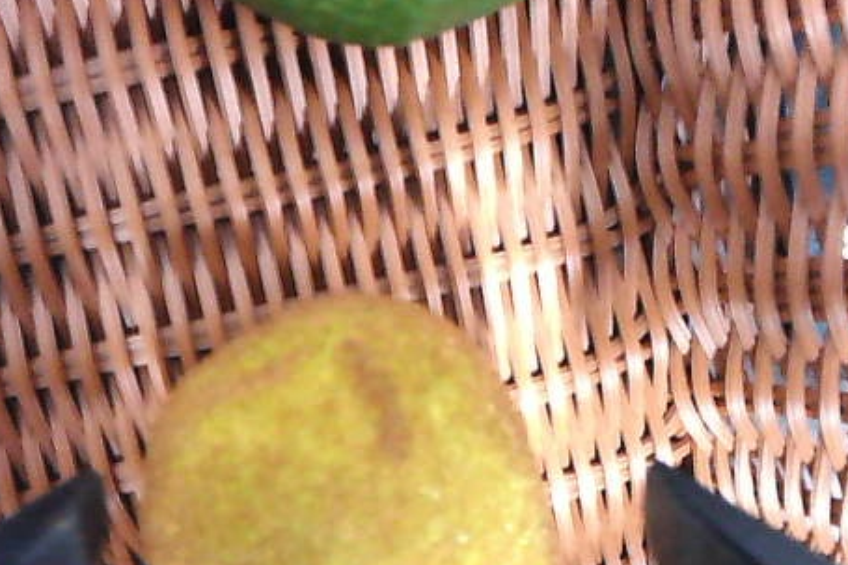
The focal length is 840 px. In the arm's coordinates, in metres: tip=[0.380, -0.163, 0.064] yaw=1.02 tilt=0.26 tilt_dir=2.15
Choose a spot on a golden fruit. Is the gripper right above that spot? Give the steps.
Golden fruit: at (349, 523)
Going straight down, the gripper lands at: (384, 490)
Offset right in the image ≈ -0.007 m
Offset up in the image ≈ 0.003 m
Image right, in the arm's axes = (cos(yaw), sin(yaw)) = (cos(1.02), sin(1.02)) = (0.523, 0.852)
Image up, in the arm's axes = (-sin(yaw), cos(yaw)) = (-0.852, 0.523)
Move = offset right × image right + offset up × image up = -0.007 × (0.523, 0.852) + 0.003 × (-0.852, 0.523) = (-0.006, -0.004) m
Goal = tip + move = (0.380, -0.163) + (-0.006, -0.004) = (0.374, -0.167) m
Length of the move = √((-0.006)² + (-0.004)²) = 0.007 m
Lined up (within 0.02 m)? 0.007 < 0.02, so yes
